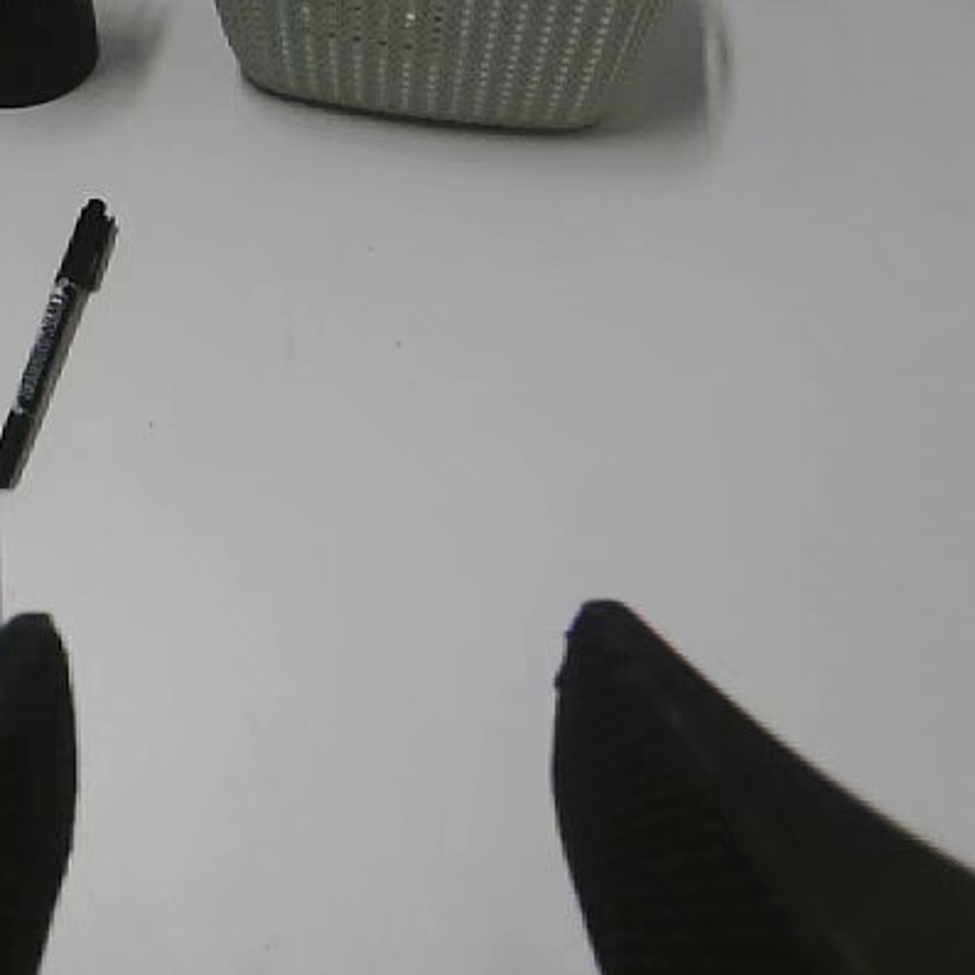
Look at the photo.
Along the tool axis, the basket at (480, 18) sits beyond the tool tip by 37.9 cm.
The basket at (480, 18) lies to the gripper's right.
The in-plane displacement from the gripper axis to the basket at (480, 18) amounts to 6.6 cm to the right and 3.4 cm up.
